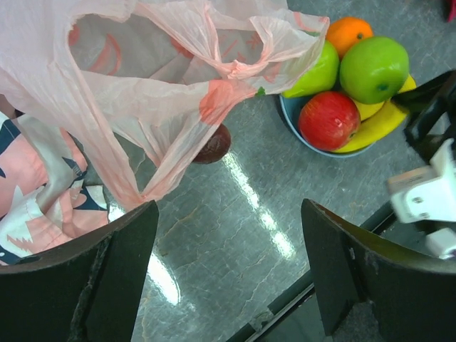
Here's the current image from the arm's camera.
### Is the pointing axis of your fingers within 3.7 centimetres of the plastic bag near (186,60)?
No.

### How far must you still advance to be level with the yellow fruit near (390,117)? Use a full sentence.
Projected onto the approach axis, the distance from the fingertips to the yellow fruit near (390,117) comes to 24 centimetres.

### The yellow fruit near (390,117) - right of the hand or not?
Yes.

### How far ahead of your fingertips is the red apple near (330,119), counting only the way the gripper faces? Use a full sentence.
Counting only the direction the gripper points, the red apple near (330,119) is ahead of the jaw tips by 20 centimetres.

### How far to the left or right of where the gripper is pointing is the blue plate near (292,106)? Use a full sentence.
The lateral offset of the blue plate near (292,106) from the gripper fingertips is 9 centimetres to the right.

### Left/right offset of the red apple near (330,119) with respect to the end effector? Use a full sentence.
For the fingers to line up with the red apple near (330,119), the hand should shift 13 centimetres to the right.

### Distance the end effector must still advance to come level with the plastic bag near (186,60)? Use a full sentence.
Measured along the approach axis, the fingertips are short of the plastic bag near (186,60) by 27 centimetres.

